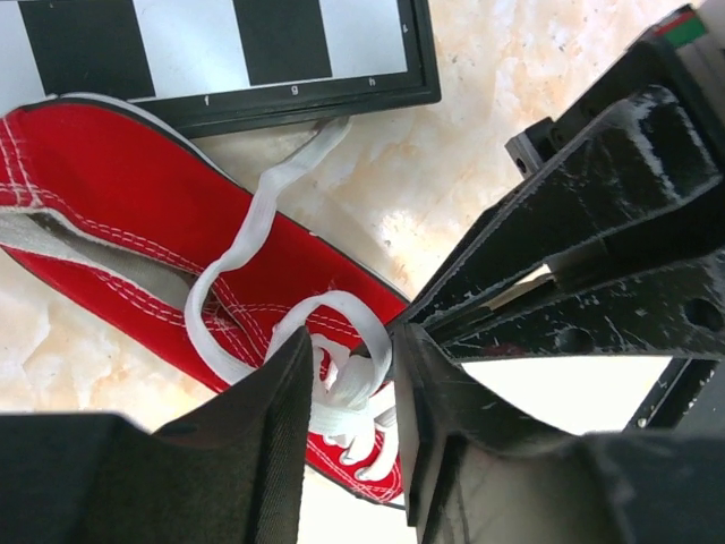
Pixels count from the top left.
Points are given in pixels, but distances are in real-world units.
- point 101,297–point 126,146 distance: 4.5cm
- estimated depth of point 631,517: 2.7cm
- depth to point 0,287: 18.5cm
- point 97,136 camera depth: 13.8cm
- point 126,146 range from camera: 14.4cm
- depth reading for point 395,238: 25.0cm
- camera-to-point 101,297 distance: 13.4cm
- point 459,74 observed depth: 25.4cm
